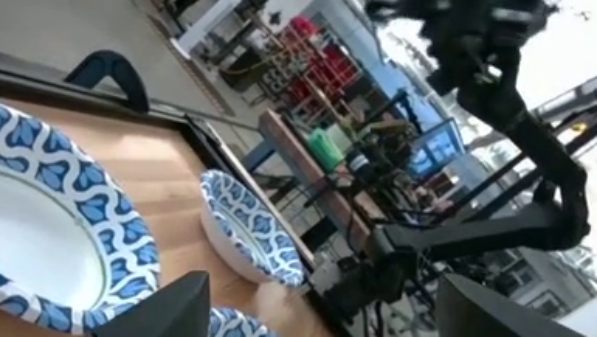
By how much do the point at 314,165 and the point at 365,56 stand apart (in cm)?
315.7

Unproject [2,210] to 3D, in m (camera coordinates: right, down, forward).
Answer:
(-0.203, 0.029, 0.335)

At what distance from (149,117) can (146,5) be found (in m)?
4.974

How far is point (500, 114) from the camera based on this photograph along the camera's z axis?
0.579 meters

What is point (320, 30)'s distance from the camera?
4893 millimetres

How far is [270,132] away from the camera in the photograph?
1889 millimetres

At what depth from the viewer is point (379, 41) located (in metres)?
4.707

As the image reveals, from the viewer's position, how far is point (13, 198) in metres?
0.352

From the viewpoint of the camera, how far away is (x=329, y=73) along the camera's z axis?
4.853 meters

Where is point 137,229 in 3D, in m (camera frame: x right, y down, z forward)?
(-0.127, 0.048, 0.388)

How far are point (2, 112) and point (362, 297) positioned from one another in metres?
0.546

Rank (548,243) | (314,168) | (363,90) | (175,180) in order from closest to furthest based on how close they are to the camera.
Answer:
(175,180) < (548,243) < (314,168) < (363,90)

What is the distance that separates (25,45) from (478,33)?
2698 millimetres

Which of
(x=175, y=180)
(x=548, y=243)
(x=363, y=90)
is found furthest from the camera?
(x=363, y=90)

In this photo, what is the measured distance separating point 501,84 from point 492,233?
24.8 centimetres

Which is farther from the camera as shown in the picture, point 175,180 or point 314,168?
point 314,168

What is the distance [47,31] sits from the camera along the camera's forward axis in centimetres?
303.4

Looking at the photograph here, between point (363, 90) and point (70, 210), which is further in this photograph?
point (363, 90)

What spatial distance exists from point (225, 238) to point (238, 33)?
186.45 inches

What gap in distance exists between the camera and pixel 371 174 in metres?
1.879

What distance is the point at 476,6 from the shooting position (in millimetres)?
546

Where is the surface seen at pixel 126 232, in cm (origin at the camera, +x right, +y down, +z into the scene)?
(-13.5, 5.0, 38.6)
